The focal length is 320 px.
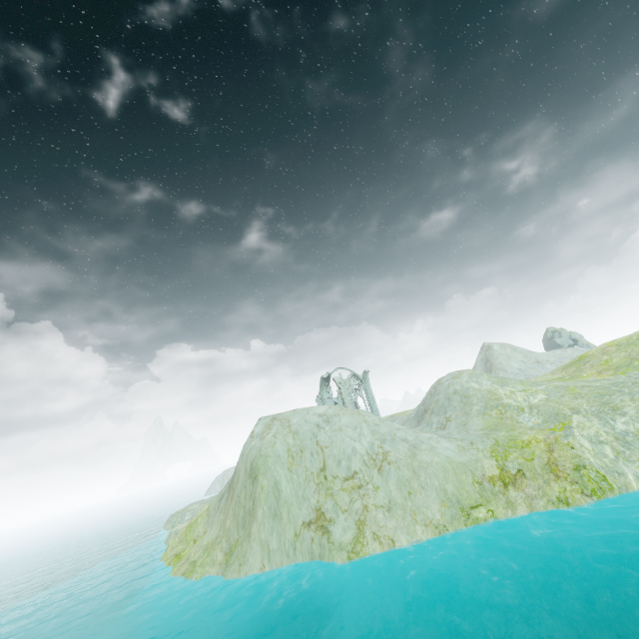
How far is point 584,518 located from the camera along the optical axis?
14547 mm

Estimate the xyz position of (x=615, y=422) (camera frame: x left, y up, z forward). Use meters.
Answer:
(-16.42, -5.73, 17.72)

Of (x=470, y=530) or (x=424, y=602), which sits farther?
(x=470, y=530)

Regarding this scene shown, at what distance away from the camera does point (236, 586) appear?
59.9 feet

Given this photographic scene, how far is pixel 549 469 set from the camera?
55.3 feet

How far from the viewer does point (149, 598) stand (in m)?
21.8

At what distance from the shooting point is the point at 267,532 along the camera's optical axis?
1936 cm

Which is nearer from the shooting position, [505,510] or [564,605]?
[564,605]

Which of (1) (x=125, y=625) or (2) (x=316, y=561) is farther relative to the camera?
(1) (x=125, y=625)

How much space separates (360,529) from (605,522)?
11335 mm

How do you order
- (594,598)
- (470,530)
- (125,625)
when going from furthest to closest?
(125,625) > (470,530) > (594,598)

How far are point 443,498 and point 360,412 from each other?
26.2 feet

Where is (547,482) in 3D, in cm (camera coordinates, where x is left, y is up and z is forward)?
(-1177, -842, 1648)

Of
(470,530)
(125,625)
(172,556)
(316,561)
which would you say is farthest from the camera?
(172,556)

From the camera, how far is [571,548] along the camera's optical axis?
13.9 metres

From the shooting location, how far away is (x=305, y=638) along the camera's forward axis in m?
15.1

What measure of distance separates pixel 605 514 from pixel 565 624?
5.26 m

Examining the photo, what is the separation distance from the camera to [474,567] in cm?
1435

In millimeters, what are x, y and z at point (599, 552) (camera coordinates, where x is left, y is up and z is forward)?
(-11813, -9834, 13477)

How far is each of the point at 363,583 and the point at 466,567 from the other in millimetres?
4782

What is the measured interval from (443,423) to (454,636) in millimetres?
14434

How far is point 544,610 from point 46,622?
3923cm

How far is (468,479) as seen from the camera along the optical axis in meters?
18.2
